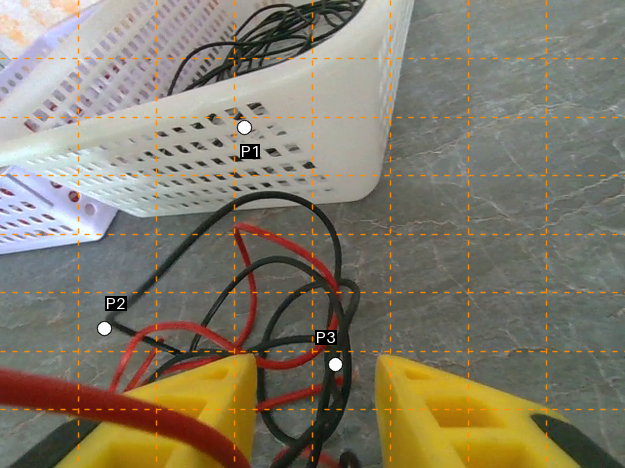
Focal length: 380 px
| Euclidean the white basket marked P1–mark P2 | 172 mm |
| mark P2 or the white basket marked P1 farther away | mark P2 |
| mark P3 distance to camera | 155 mm |
